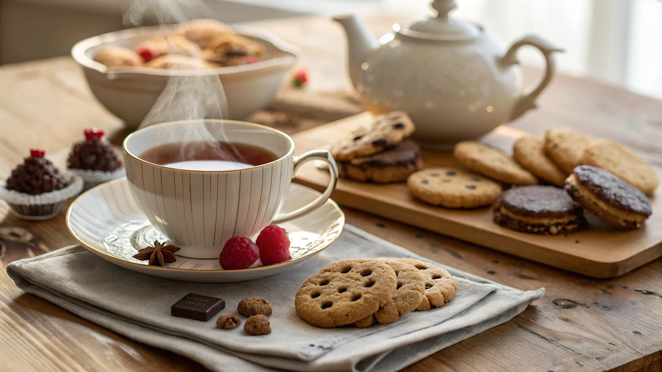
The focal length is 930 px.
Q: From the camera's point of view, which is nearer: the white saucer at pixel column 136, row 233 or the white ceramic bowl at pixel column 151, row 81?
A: The white saucer.
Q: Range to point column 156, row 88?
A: 69.8cm.
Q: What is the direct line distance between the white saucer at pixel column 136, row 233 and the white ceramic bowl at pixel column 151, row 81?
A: 18.5cm.
